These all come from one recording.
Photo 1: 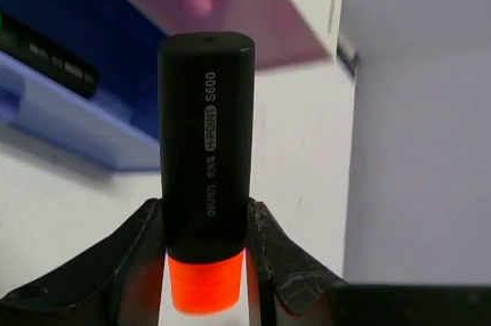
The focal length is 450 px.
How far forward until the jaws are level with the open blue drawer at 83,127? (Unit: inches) 3.4 inches.
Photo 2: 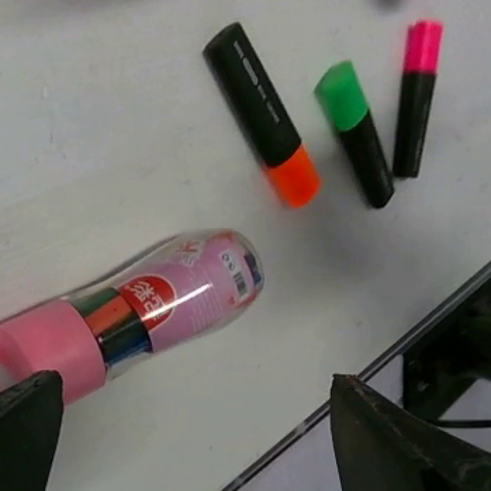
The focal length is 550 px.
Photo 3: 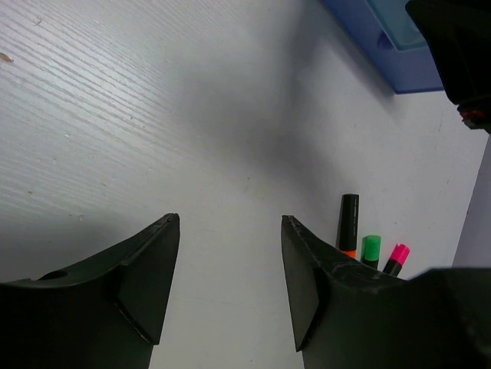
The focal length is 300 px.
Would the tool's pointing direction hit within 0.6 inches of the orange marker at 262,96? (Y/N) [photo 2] N.
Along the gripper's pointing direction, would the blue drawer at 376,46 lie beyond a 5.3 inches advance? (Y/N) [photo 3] Y.
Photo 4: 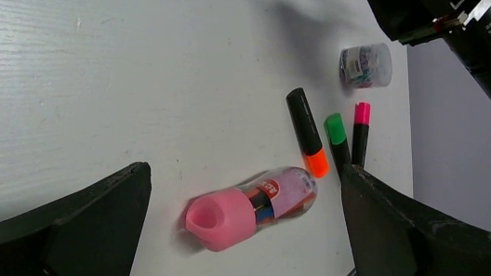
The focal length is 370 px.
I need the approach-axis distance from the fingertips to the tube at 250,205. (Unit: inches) 1.9 inches.
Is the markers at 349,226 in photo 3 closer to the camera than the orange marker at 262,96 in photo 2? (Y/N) N.
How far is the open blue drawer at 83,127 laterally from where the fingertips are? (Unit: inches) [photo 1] 2.8 inches to the left.
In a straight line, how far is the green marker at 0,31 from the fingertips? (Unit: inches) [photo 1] 6.6 inches.
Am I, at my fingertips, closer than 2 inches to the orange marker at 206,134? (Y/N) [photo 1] Y.
